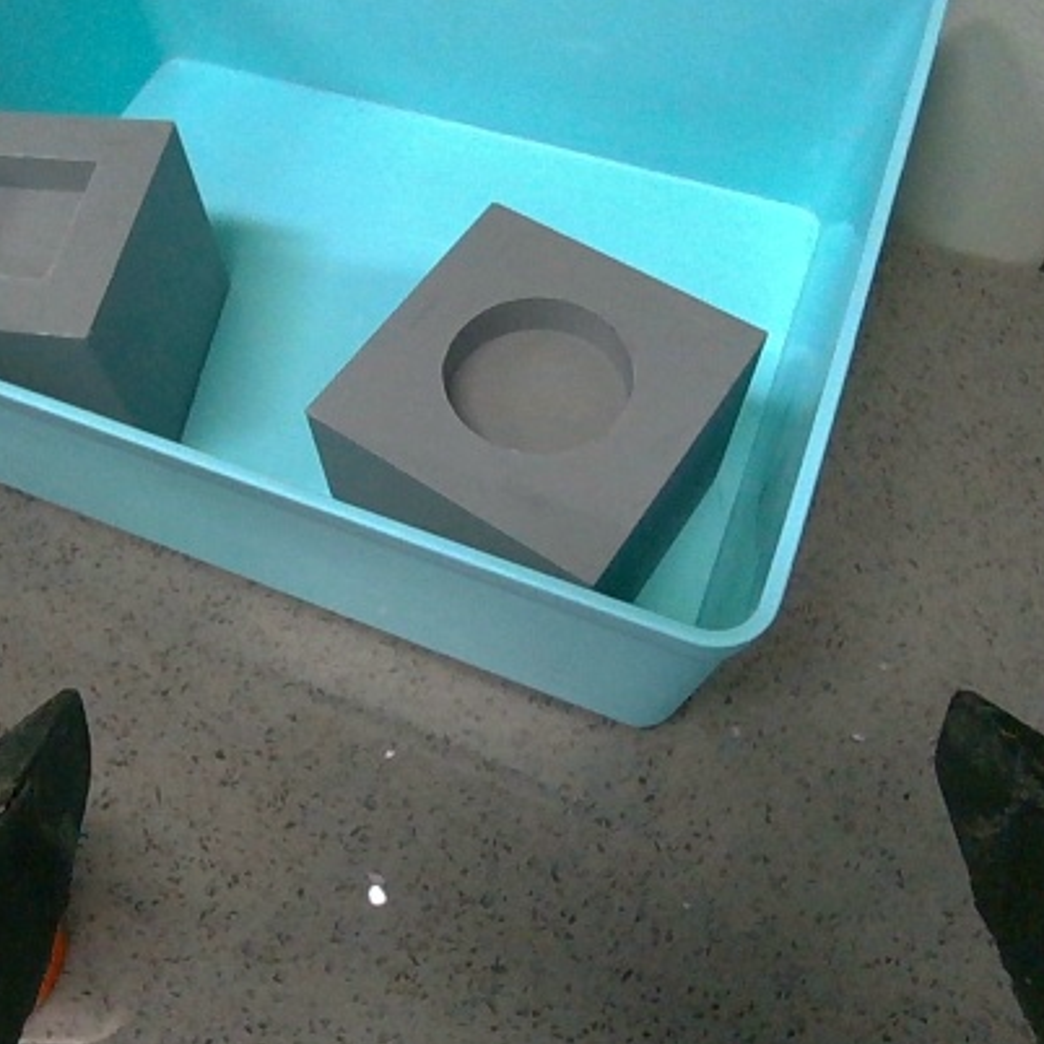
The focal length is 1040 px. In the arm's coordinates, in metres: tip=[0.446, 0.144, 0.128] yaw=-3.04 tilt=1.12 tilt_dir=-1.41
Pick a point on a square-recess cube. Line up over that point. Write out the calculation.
Square-recess cube: at (35, 253)
Spot straight below the gripper: (509, 1016)
Offset right in the image ≈ -0.142 m
Offset up in the image ≈ 0.206 m
Image right, in the arm's axes = (cos(yaw), sin(yaw)) = (cos(-3.04), sin(-3.04)) = (-0.995, -0.101)
Image up, in the arm's axes = (-sin(yaw), cos(yaw)) = (0.101, -0.995)
Move = offset right · image right + offset up · image up = -0.142 · (-0.995, -0.101) + 0.206 · (0.101, -0.995) = (0.162, -0.191) m
Target = tip + move = (0.446, 0.144) + (0.162, -0.191) = (0.608, -0.047) m
Length of the move = √(0.162² + (-0.191)²) = 0.250 m
Lined up before moving (within 0.02 m)? 0.250 ≥ 0.02, so no
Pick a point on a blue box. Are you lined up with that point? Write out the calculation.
Blue box: at (383, 53)
Spot straight below the gripper: (509, 1016)
Offset right in the image ≈ -0.038 m
Offset up in the image ≈ 0.350 m
Image right, in the arm's axes = (cos(yaw), sin(yaw)) = (cos(-3.04), sin(-3.04)) = (-0.995, -0.101)
Image up, in the arm's axes = (-sin(yaw), cos(yaw)) = (0.101, -0.995)
Move = offset right · image right + offset up · image up = -0.038 · (-0.995, -0.101) + 0.350 · (0.101, -0.995) = (0.073, -0.344) m
Target = tip + move = (0.446, 0.144) + (0.073, -0.344) = (0.519, -0.200) m
Length of the move = √(0.073² + (-0.344)²) = 0.352 m
Lined up (within 0.02 m)? 0.352 ≥ 0.02, so no
